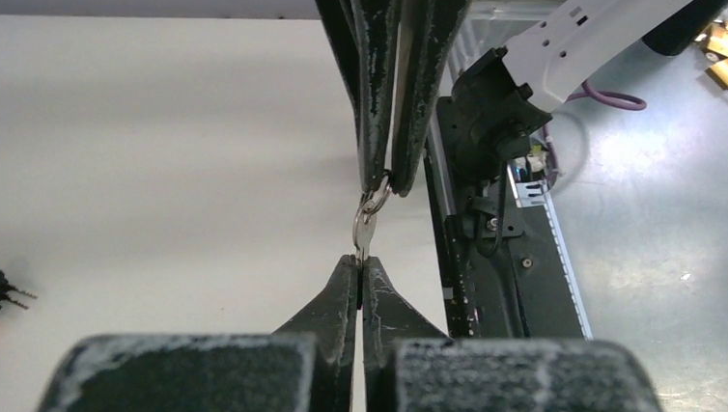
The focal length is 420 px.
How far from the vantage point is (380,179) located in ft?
0.393

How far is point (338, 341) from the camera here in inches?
2.96

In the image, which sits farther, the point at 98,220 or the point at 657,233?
the point at 657,233

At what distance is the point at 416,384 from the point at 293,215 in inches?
17.25

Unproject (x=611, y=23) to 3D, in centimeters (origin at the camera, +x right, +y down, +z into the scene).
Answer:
(19.0, -14.0, 31.7)

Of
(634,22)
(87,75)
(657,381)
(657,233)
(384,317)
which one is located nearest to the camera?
(384,317)

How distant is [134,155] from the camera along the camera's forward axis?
0.480 m

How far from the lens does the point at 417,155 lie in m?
0.117

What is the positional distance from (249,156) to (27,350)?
28.3 cm

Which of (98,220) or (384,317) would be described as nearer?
(384,317)

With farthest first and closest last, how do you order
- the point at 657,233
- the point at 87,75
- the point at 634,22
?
1. the point at 87,75
2. the point at 657,233
3. the point at 634,22

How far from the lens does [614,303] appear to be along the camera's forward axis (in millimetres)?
440

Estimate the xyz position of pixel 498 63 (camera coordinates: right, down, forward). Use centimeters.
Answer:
(12.3, -13.0, 37.8)

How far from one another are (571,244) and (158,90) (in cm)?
53.3

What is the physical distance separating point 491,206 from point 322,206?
19.0 cm

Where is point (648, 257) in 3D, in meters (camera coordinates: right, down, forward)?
(0.326, 0.059, 0.468)

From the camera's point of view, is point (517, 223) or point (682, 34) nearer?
point (517, 223)

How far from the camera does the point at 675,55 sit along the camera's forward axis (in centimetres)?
62.1

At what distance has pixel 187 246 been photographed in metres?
0.436

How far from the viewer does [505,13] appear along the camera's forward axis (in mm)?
634

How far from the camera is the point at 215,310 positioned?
0.409 metres

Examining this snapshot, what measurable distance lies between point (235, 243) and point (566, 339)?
1.172 feet

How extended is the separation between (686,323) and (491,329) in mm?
215
